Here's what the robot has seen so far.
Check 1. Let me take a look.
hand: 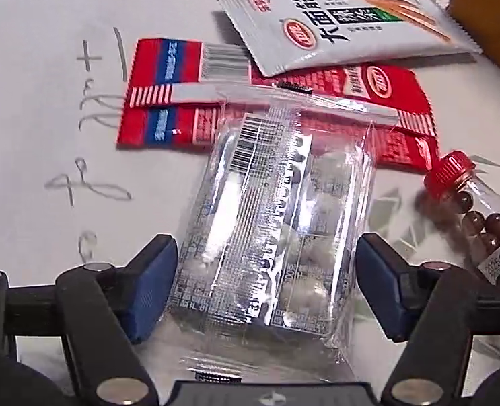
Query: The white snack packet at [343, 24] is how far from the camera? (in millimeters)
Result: 225 millimeters
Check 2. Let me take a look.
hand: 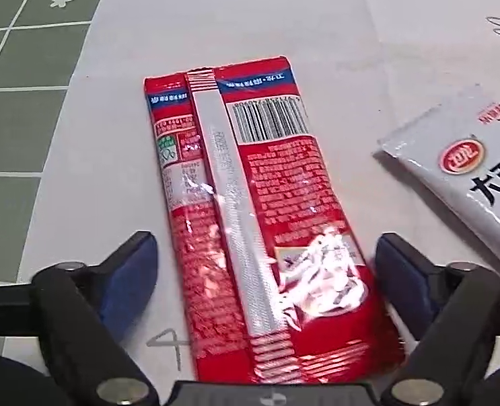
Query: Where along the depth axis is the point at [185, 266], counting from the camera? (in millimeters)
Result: 155 millimeters
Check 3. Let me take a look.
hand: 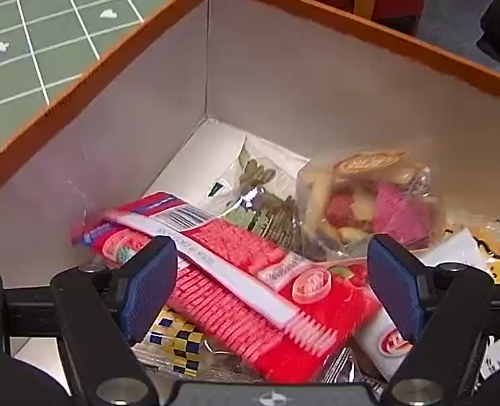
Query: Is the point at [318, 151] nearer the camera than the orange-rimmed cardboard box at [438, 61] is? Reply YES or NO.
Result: NO
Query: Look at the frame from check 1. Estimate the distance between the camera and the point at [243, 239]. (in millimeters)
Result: 149 millimeters
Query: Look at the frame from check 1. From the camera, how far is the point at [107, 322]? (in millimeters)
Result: 85 millimeters
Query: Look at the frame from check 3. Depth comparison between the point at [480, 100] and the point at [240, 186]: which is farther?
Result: the point at [240, 186]
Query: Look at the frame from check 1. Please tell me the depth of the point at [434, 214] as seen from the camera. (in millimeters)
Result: 195 millimeters
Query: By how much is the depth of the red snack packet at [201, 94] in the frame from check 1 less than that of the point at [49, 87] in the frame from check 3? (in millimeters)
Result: 143 millimeters
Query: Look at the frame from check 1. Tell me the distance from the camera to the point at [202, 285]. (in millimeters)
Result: 142 millimeters
